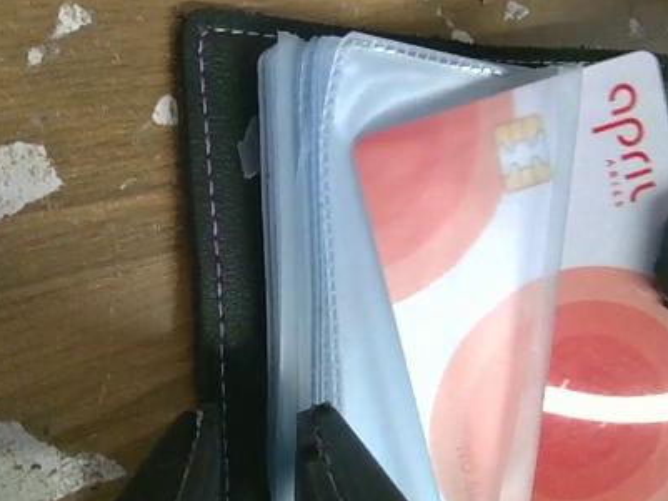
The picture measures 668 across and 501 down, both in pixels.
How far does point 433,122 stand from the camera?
99mm

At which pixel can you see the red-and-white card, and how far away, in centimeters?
(590, 378), 11.6 centimeters

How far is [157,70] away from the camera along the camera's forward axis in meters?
0.09

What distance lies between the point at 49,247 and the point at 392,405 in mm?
55

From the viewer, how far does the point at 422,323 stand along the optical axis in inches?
4.03

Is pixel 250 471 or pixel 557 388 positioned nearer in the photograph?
pixel 250 471

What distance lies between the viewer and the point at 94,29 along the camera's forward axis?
85 mm

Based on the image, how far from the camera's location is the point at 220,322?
9.2 cm

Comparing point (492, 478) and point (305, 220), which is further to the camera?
point (492, 478)

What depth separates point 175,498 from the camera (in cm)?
6.5

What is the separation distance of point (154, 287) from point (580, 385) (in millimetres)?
73

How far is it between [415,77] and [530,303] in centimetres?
4.2

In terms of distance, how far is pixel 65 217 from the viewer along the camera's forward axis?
8.3 cm

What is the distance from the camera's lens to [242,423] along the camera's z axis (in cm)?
9.3

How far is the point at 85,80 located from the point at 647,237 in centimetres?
9.3

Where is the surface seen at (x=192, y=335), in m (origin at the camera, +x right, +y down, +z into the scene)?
(-0.021, 0.013, 0.096)

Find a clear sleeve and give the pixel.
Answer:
(307,228)

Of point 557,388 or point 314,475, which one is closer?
point 314,475

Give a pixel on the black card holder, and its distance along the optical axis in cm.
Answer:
(210, 312), 9.2 cm

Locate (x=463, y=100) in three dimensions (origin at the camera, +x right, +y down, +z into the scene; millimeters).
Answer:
(20, -24, 104)
